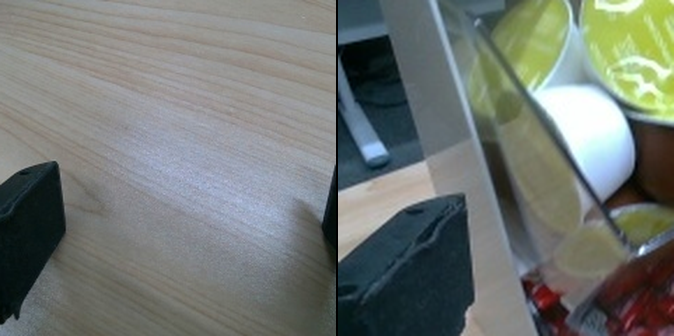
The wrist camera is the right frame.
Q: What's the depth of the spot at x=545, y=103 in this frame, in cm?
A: 16.5
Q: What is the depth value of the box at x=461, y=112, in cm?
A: 20.1
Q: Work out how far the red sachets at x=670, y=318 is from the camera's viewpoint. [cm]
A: 23.2
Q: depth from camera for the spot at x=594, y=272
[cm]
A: 17.2
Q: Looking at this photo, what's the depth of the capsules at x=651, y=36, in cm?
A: 16.6
